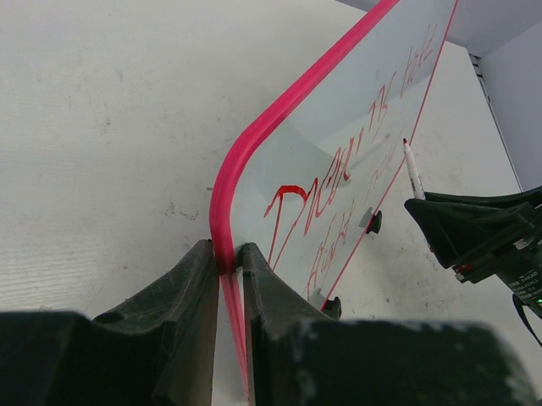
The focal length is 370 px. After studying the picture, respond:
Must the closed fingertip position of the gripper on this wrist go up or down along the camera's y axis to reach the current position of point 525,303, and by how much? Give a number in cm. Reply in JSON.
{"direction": "down", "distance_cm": 7.1}

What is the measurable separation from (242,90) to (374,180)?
20.4cm

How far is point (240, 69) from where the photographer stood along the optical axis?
47.5cm

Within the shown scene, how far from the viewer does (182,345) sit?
6.7 cm

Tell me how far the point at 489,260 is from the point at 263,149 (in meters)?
0.303

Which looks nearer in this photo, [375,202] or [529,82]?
[375,202]

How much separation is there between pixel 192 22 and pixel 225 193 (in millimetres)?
417

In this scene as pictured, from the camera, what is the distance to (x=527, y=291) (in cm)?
33.4

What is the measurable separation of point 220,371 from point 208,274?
267 mm

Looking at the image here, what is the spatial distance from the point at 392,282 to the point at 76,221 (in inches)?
15.61

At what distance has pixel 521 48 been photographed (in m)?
0.882

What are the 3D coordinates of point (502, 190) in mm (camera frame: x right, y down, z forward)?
(455, -24, 757)

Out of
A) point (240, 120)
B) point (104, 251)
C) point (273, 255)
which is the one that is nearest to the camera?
point (273, 255)

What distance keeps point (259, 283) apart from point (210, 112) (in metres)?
0.361

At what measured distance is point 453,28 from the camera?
81.5 centimetres

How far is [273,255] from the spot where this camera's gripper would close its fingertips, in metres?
0.040

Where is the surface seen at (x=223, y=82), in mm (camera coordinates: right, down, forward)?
(-59, -150, 453)

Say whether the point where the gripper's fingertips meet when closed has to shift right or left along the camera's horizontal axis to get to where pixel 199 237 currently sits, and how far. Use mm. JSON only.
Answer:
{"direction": "left", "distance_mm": 56}

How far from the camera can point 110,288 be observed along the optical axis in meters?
0.308

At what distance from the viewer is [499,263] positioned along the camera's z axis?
1.105ft

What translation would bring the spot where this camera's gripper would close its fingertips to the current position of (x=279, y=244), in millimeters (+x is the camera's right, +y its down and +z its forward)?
(21, 2, 35)

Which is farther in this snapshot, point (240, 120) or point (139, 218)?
point (240, 120)

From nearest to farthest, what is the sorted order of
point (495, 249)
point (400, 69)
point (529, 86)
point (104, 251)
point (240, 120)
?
point (400, 69) → point (104, 251) → point (495, 249) → point (240, 120) → point (529, 86)

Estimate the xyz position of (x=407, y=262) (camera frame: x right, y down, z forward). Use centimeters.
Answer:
(19.2, 8.5, 53.4)

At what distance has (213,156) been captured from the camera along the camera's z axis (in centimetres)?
41.1

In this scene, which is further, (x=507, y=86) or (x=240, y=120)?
(x=507, y=86)

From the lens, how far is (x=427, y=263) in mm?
557
